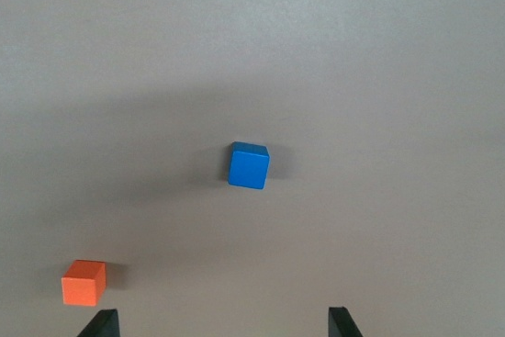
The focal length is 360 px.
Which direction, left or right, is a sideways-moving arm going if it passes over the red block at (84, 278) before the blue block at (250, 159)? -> right
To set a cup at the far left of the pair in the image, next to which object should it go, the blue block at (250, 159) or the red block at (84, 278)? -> the red block
